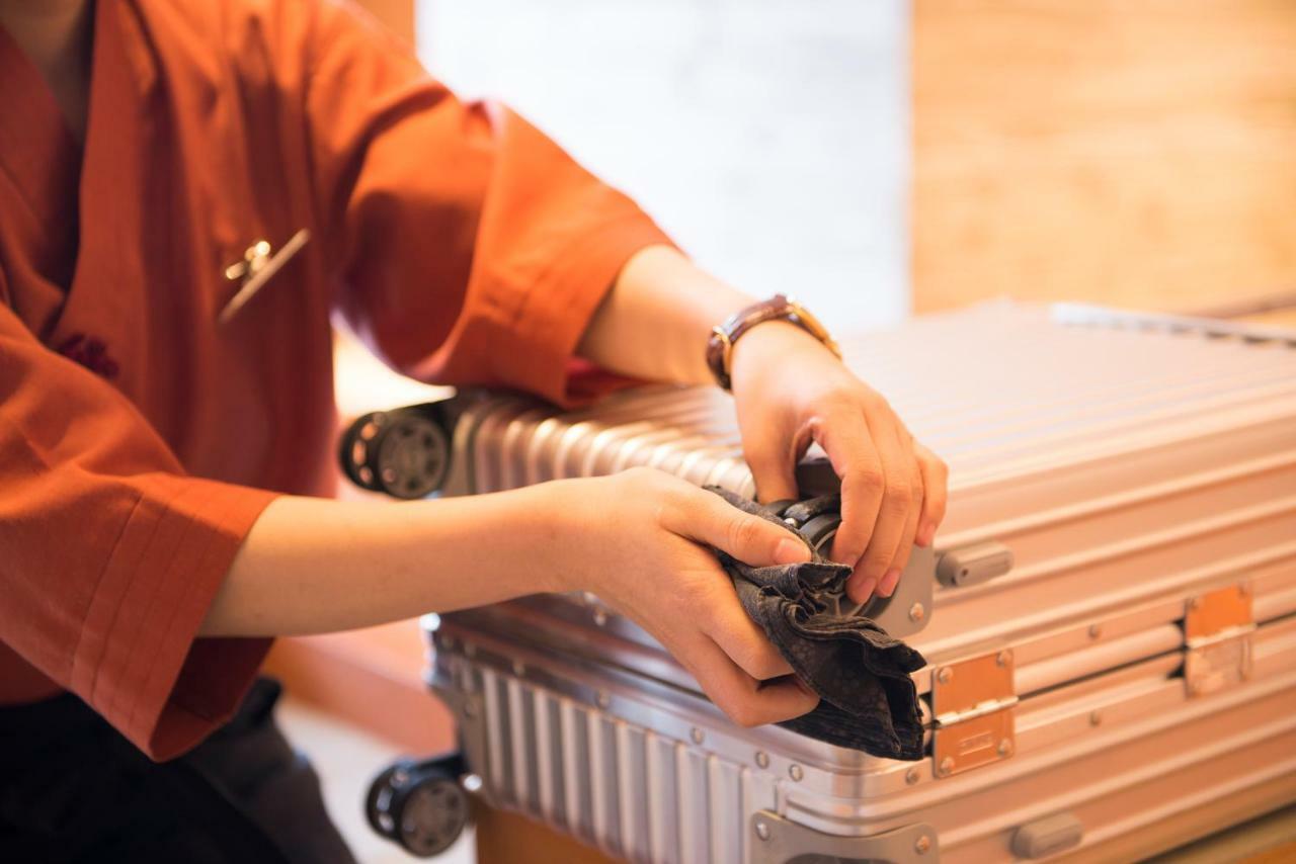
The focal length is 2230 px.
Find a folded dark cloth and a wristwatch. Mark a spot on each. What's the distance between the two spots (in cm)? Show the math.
Folded dark cloth: at (832, 648), depth ≈ 108.8 cm
Wristwatch: at (750, 320), depth ≈ 134.9 cm
Difference across the image ≈ 17.5 cm
Depth difference = 134.9 - 108.8 = 26.1 cm
Straight-line distance = √(difference across the image² + depth difference²) = √(17.5² + 26.1²) = 31.4 cm
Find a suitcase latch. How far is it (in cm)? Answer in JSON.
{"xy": [973, 712], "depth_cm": 121.6}
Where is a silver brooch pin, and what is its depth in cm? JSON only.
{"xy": [258, 269], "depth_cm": 148.4}
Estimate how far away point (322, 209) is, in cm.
153.4
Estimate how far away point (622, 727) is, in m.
1.327
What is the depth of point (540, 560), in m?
1.209
